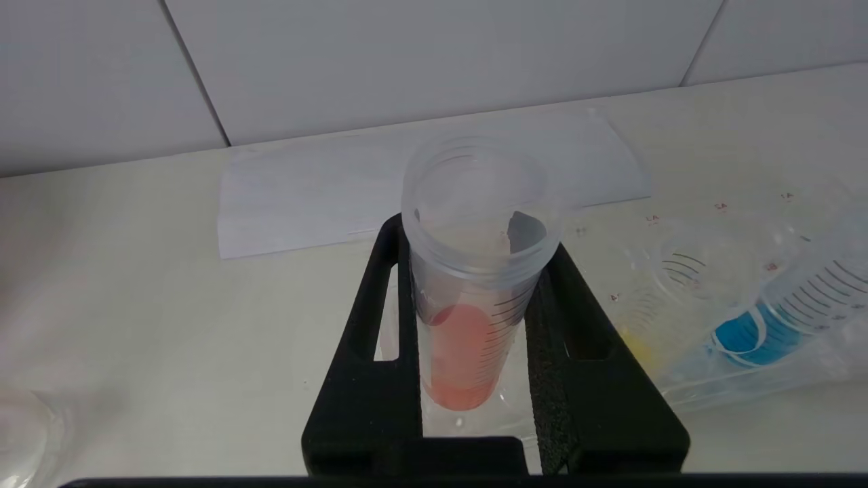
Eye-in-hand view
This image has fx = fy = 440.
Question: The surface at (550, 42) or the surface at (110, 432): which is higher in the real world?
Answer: The surface at (550, 42) is higher.

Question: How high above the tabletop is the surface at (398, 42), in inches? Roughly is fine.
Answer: Its height is 3 inches.

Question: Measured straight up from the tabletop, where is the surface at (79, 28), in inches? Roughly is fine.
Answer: It's 4 inches up.

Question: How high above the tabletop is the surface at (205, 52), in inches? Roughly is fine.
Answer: Its height is 3 inches.

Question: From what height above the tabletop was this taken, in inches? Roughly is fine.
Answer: The camera is at 9 inches.

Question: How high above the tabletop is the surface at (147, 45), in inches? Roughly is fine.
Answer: Its height is 3 inches.

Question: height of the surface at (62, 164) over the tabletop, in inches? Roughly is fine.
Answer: It's 0 inches up.

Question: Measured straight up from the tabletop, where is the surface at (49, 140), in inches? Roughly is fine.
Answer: Its height is 1 inch.

